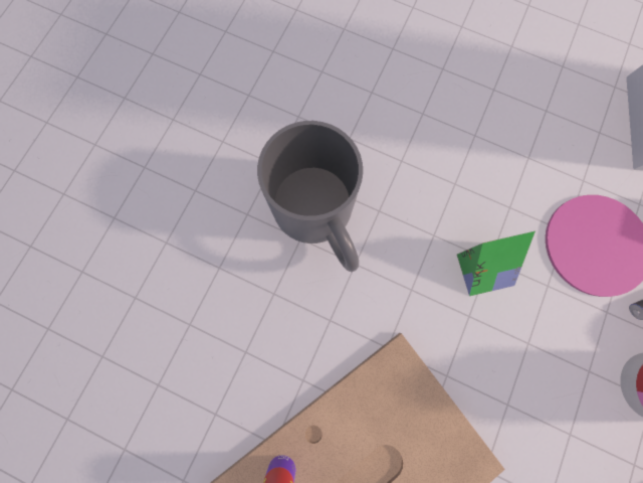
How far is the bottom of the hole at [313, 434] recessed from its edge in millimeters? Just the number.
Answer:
4
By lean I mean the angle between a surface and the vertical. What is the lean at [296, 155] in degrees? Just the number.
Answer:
0
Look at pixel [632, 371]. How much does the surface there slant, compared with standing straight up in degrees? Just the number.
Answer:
0
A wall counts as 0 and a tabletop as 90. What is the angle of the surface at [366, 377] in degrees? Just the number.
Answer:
90
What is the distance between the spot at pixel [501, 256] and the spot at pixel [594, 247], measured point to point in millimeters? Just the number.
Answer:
103
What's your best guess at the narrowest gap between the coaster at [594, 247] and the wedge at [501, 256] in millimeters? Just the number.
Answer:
36
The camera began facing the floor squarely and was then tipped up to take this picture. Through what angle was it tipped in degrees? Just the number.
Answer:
11
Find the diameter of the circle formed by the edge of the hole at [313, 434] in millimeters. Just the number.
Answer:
13
